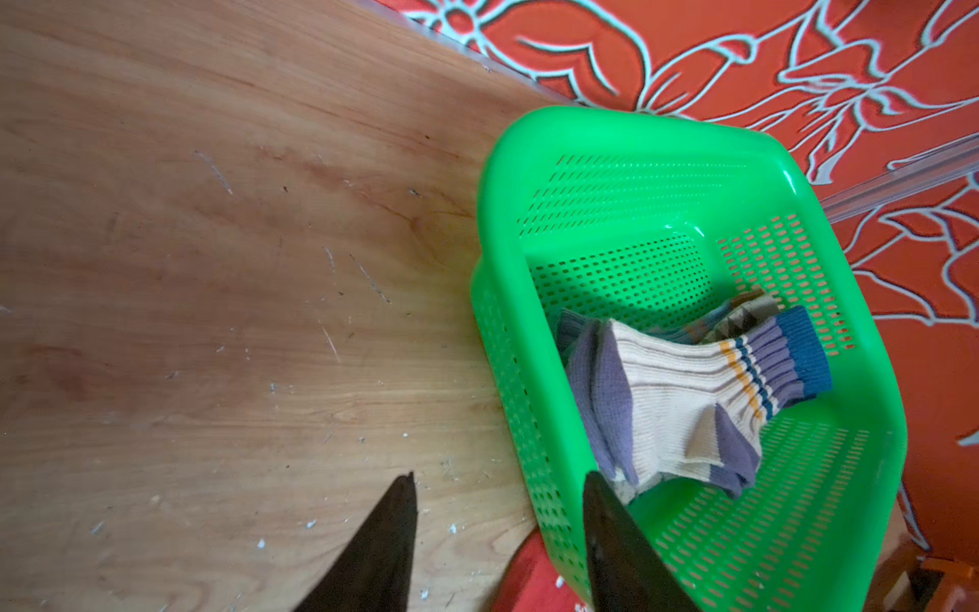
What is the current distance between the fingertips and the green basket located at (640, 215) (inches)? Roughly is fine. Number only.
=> 10
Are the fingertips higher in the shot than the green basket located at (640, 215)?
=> no
